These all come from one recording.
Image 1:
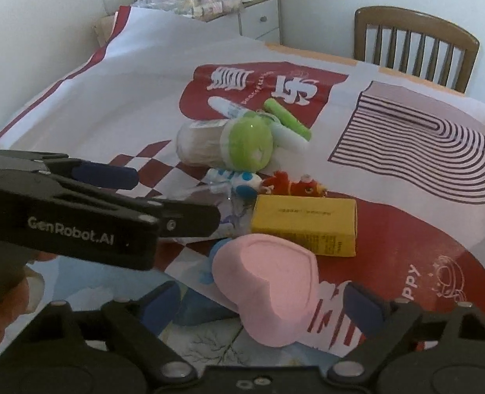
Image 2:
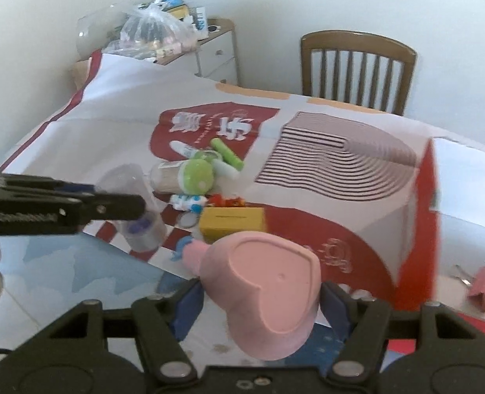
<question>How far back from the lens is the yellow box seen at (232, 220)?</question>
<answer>12.7 inches</answer>
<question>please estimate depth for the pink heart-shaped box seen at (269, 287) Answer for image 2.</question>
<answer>4.9 inches</answer>
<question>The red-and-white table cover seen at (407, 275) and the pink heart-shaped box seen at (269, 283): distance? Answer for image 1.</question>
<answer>4.9 inches</answer>
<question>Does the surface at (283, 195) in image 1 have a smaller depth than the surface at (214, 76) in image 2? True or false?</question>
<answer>true</answer>
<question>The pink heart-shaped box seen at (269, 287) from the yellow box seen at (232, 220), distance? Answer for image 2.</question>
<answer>7.9 inches</answer>
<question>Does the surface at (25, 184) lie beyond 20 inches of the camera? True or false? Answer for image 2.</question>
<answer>false</answer>
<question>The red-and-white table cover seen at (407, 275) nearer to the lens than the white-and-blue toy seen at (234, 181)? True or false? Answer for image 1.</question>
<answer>true</answer>
